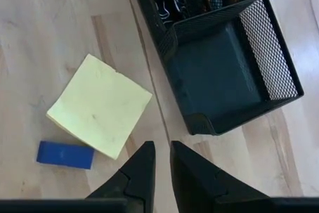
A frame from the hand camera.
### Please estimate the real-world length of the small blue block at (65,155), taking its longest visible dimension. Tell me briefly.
It comes to about 4.9 centimeters.

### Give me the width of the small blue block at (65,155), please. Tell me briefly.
Close to 2.0 centimeters.

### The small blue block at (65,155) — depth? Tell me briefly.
Approximately 21.0 centimeters.

